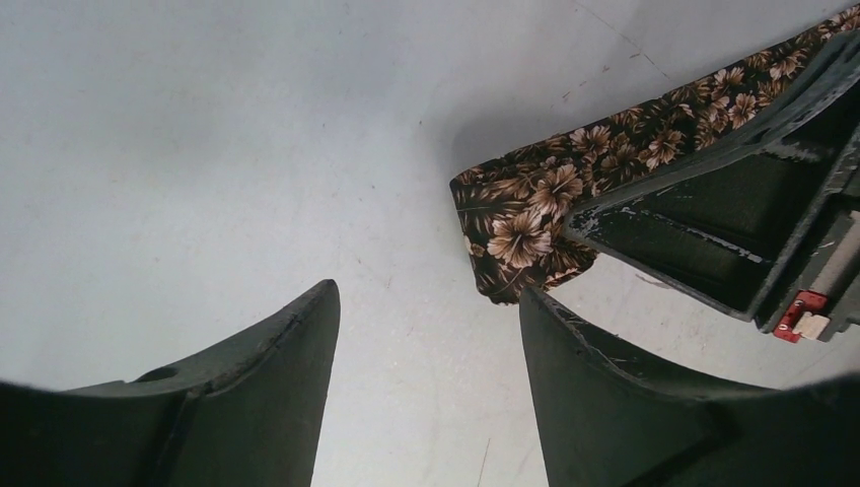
The fabric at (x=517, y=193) lies roughly 7 cm from the fingertips.
